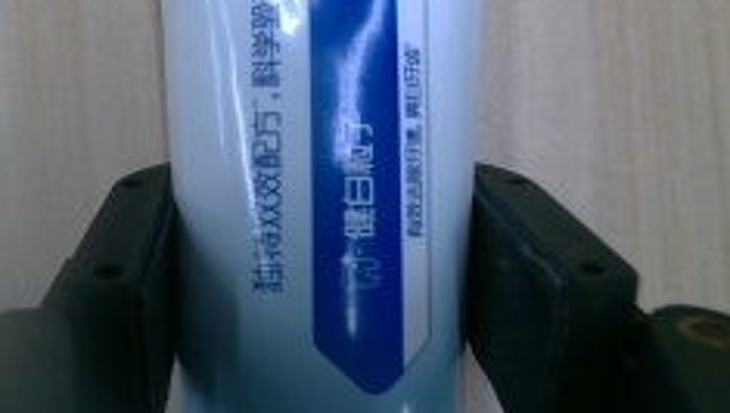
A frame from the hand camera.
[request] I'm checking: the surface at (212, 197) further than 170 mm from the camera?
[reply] No
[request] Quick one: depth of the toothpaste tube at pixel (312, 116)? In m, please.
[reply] I'd say 0.072 m.
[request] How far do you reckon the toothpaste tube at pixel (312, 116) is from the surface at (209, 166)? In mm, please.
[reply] About 12 mm, straight-line.
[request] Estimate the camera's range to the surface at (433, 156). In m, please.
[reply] About 0.083 m.
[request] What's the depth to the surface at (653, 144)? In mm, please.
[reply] 117 mm, roughly.
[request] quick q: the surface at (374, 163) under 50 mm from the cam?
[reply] No
